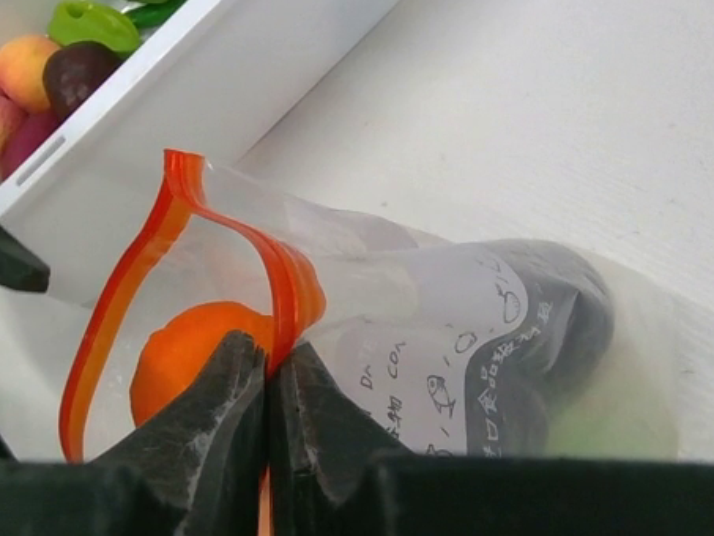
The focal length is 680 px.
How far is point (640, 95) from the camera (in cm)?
40.3
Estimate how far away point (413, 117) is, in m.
0.467
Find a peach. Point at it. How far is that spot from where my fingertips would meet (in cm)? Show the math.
Where the fingertips would meet: at (267, 345), depth ≈ 14.9 cm
Peach: at (21, 59), depth ≈ 57.4 cm
Ahead = object depth - fingertip depth = 57.4 - 14.9 = 42.5 cm
Right of the fingertips ≈ -21.5 cm
Down from the fingertips ≈ -19.0 cm
Total distance = √(ahead² + right² + down²) = √(42.5² + (-21.5)² + (-19.0)²) = 51.3 cm
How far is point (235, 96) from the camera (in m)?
0.455
